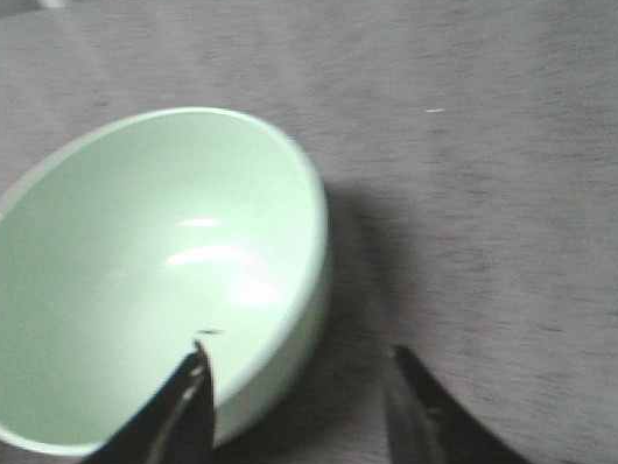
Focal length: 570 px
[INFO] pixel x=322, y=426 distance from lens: 29.0 cm
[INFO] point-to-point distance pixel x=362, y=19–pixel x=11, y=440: 42.4 cm
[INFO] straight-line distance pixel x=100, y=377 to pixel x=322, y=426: 12.7 cm
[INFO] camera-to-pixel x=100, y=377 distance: 31.6 cm
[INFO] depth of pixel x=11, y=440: 22.7 cm
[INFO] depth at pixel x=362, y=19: 50.7 cm
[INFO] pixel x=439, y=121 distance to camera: 40.2 cm
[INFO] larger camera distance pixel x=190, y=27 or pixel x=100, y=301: pixel x=190, y=27
